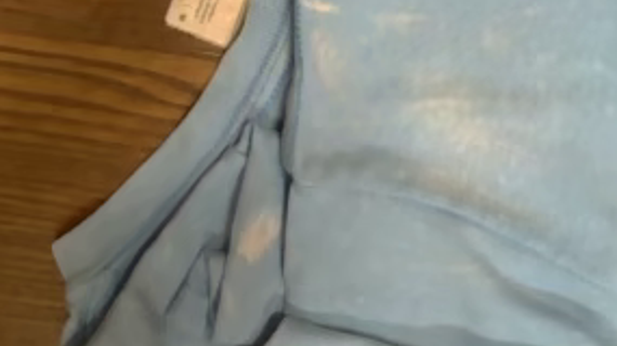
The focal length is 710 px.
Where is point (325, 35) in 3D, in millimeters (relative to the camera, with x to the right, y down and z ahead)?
(5, -47, 252)

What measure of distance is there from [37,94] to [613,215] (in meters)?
0.216

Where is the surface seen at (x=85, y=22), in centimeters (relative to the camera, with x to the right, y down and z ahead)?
(-7.7, -5.1, 24.5)

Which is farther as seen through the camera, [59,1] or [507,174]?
[507,174]

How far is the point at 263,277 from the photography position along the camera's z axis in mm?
266

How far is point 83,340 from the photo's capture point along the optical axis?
0.870 feet

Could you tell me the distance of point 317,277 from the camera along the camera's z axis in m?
0.267

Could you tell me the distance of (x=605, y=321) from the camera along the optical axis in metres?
0.279

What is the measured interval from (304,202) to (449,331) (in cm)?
7.8

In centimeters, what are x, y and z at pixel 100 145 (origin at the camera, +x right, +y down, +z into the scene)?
(-7.5, -1.0, 25.3)

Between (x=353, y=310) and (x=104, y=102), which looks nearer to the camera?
(x=104, y=102)

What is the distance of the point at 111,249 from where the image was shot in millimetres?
260

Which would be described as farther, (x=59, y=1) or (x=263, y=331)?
(x=263, y=331)

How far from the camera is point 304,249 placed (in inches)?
10.44

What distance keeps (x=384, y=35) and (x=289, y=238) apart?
0.080 meters

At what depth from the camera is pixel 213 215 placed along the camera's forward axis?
0.854 feet

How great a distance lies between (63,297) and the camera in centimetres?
26.2

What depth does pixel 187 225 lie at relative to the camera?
26.0 cm

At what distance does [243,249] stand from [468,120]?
0.310ft

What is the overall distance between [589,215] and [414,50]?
0.300 feet

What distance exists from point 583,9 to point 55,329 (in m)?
0.226
